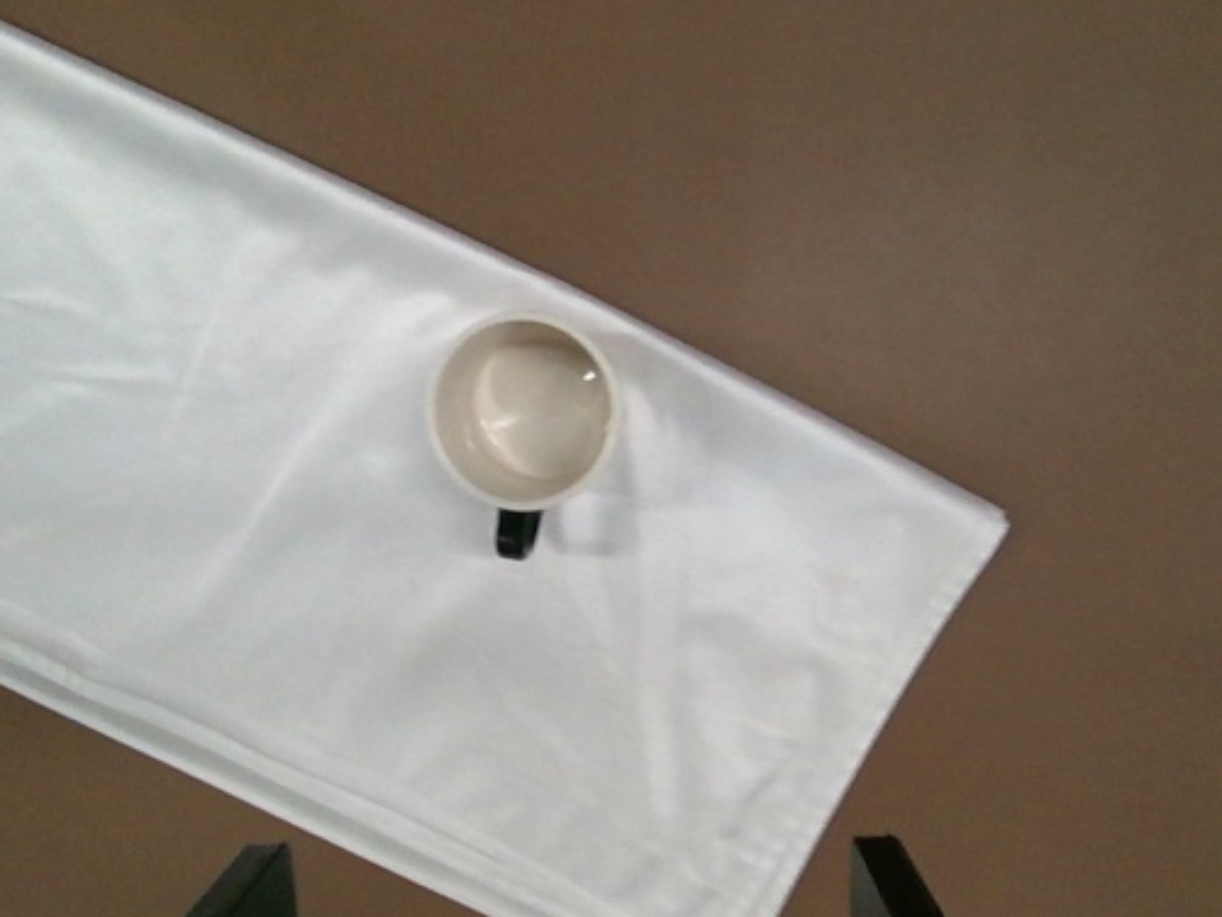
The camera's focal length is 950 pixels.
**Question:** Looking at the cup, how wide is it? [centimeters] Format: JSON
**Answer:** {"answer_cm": 10.2}

